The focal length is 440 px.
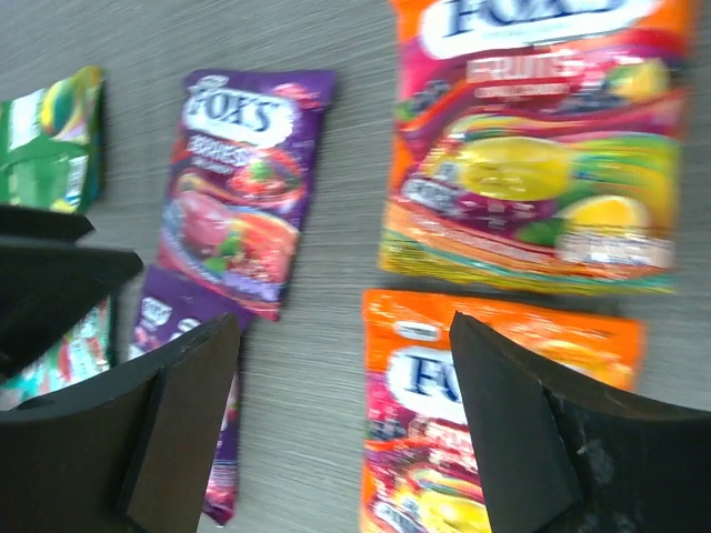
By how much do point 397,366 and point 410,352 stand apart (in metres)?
0.011

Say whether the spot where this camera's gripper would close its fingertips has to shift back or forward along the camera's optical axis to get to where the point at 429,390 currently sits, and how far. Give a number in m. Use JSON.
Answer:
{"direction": "forward", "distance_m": 0.078}

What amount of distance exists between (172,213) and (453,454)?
25.4 centimetres

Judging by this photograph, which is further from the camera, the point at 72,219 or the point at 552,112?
the point at 72,219

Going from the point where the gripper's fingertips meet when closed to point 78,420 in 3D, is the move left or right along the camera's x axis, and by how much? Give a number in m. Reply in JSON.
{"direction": "left", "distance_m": 0.037}

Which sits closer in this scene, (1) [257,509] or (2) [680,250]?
(2) [680,250]

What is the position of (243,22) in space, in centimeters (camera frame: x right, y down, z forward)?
(-7.5, -17.8, 30.9)

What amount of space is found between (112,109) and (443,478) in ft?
1.332

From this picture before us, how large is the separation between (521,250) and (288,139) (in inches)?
6.12

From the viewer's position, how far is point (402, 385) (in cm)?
23.6

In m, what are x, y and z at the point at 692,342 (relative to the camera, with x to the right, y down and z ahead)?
(0.149, 0.031, 0.187)

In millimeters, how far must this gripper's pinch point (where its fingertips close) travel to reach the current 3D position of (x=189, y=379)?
59

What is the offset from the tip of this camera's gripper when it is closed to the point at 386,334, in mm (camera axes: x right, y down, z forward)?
(23, 18, 100)

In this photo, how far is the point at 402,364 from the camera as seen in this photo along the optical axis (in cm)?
23.8

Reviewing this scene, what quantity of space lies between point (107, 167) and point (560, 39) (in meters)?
0.385

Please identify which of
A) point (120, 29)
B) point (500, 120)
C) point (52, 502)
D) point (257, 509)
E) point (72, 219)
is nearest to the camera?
point (52, 502)

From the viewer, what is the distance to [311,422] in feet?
0.975

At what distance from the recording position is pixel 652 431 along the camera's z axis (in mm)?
50

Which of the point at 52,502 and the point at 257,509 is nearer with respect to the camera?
the point at 52,502

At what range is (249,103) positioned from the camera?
0.285 metres

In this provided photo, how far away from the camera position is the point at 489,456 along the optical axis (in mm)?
110

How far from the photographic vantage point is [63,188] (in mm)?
397

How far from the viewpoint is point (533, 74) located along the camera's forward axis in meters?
0.193

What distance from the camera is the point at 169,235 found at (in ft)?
1.097

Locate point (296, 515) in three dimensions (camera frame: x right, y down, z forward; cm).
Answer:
(-3.8, 17.4, 30.8)

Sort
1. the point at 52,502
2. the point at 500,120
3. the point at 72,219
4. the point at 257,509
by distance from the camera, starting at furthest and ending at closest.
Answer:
the point at 257,509 → the point at 72,219 → the point at 500,120 → the point at 52,502

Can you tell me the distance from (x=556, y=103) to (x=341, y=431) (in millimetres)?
223
